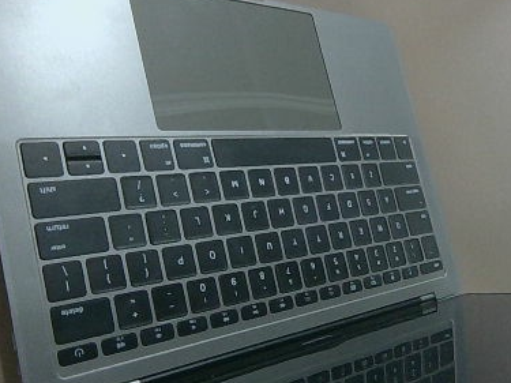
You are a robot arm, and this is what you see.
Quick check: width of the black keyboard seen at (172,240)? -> 101 mm
